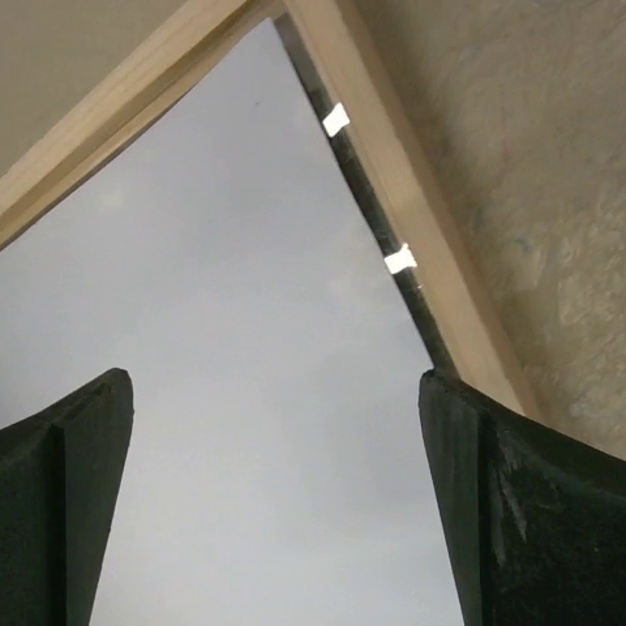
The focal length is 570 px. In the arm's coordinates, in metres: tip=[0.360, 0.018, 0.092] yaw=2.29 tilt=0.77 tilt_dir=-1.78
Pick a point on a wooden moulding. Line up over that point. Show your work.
Wooden moulding: at (188, 44)
Going straight down, the gripper lands at: (384, 307)
Gap right in the image ≈ -0.074 m
Gap up in the image ≈ 0.095 m
Image right, in the arm's axes = (cos(yaw), sin(yaw)) = (cos(2.29), sin(2.29)) = (-0.659, 0.752)
Image up, in the arm's axes = (-sin(yaw), cos(yaw)) = (-0.752, -0.659)
Move = gap right · image right + gap up · image up = -0.074 · (-0.659, 0.752) + 0.095 · (-0.752, -0.659) = (-0.023, -0.118) m
Goal = tip + move = (0.360, 0.018) + (-0.023, -0.118) = (0.337, -0.100) m
Distance to move = √((-0.023)² + (-0.118)²) = 0.120 m
Already lined up (within 0.02 m)? 0.120 ≥ 0.02, so no
